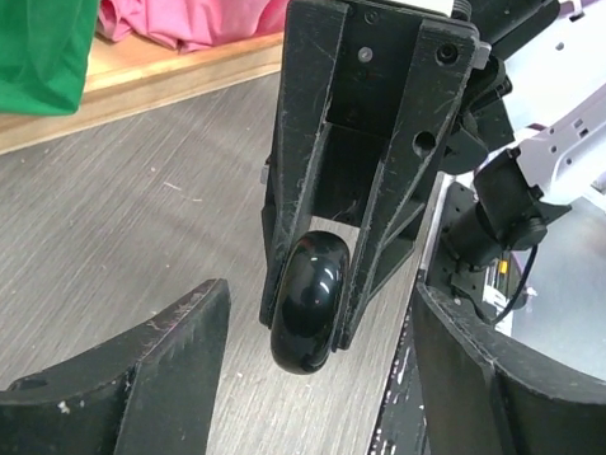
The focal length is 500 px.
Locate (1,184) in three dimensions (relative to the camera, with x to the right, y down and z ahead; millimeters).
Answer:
(-246, -35, 416)

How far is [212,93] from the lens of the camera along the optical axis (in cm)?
56.6

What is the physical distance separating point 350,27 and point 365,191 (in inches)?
2.80

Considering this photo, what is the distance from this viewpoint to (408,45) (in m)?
0.189

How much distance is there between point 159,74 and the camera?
0.481m

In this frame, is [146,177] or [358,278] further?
[146,177]

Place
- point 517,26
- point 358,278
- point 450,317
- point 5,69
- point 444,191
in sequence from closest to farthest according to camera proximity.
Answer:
1. point 450,317
2. point 358,278
3. point 517,26
4. point 5,69
5. point 444,191

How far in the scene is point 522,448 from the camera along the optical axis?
65 millimetres

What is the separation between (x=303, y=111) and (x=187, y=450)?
0.407 ft

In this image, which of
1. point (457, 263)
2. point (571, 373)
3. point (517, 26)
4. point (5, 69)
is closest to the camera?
point (571, 373)

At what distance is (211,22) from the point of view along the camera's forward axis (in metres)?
0.552

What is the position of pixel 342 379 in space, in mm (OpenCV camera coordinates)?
(36, 136, 443)

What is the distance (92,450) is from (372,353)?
1.406ft

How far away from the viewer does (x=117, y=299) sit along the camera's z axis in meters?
0.404

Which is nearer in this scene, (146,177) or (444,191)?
(146,177)

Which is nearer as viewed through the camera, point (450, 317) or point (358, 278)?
point (450, 317)

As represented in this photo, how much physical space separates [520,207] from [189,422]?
43.0 centimetres

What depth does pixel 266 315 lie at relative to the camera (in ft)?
0.565

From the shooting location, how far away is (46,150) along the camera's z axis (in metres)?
0.447

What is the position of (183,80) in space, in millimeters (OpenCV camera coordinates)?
(-121, -150, 515)

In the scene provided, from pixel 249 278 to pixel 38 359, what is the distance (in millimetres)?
179

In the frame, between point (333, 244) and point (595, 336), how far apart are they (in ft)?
1.926

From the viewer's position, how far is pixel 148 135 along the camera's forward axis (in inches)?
19.65
